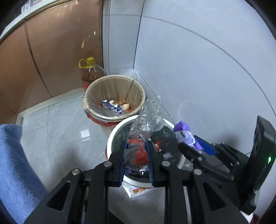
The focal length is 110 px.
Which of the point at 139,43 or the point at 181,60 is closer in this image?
the point at 181,60

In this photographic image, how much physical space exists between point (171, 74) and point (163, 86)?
68 mm

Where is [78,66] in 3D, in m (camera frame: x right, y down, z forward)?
(-0.379, -0.320, 0.557)

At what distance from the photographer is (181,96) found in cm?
31.1

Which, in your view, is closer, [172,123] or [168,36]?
[168,36]

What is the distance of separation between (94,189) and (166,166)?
5.6 centimetres

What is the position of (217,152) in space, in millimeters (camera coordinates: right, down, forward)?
(137, 62, 133)

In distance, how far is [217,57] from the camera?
150 mm

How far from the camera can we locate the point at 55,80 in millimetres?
537

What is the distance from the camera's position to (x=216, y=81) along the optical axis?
178 millimetres

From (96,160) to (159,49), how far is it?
0.62 m

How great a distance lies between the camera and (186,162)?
358 millimetres

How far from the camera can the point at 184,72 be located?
263 mm

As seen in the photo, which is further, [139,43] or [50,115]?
[50,115]

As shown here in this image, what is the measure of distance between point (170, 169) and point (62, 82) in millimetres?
803

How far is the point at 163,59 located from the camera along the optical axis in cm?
32.5

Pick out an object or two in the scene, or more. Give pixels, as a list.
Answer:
- crinkled clear-and-red plastic wrapper (143, 130)

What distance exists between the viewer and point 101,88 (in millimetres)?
534
